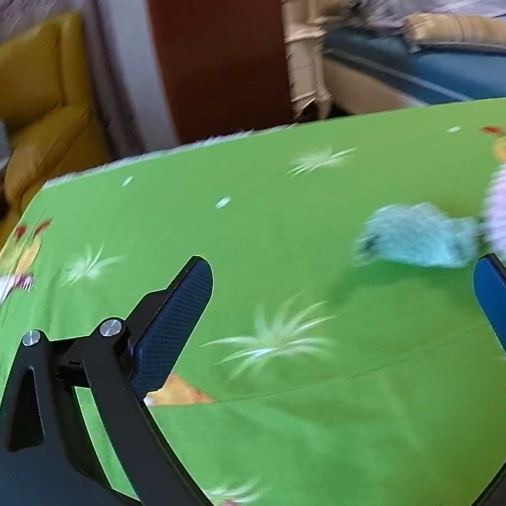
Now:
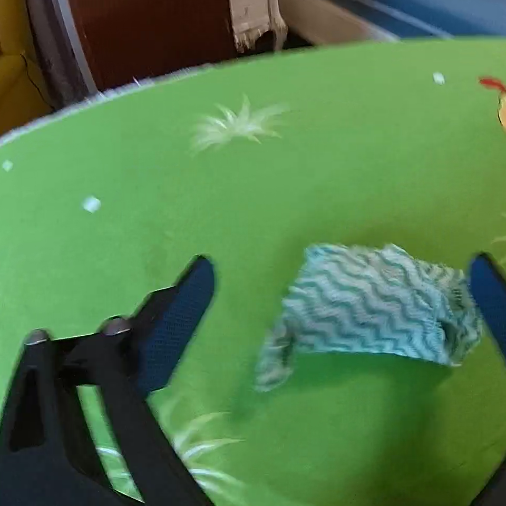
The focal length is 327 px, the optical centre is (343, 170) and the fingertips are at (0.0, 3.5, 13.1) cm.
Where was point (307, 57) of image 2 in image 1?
[357, 118]
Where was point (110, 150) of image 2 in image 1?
[230, 173]
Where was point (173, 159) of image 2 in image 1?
[281, 178]
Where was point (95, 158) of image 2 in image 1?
[217, 178]
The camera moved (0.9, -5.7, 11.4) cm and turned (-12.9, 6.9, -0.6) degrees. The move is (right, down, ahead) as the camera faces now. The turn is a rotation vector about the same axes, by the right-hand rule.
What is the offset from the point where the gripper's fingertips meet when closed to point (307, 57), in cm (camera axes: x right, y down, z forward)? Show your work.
In image 1: (357, 118)
Lens distortion: too large to triangulate
Depth by eye ≈ 27.9 cm
Right of the camera ≈ -3.2 cm
Down from the camera ≈ -10.2 cm
Offset = (right, down, depth) - fingertips = (-3.2, -10.2, 27.9) - (0.0, 3.5, 13.1) = (-3.2, -13.7, 14.8) cm
Between the fingers? no
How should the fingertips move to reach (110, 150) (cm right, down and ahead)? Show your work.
In image 1: (230, 173)
Lens distortion: too large to triangulate
Depth by eye ≈ 19.5 cm
Right of the camera ≈ -17.1 cm
Down from the camera ≈ -1.5 cm
Offset = (right, down, depth) - fingertips = (-17.1, -1.5, 19.5) - (0.0, 3.5, 13.1) = (-17.1, -5.0, 6.4) cm
Between the fingers? no
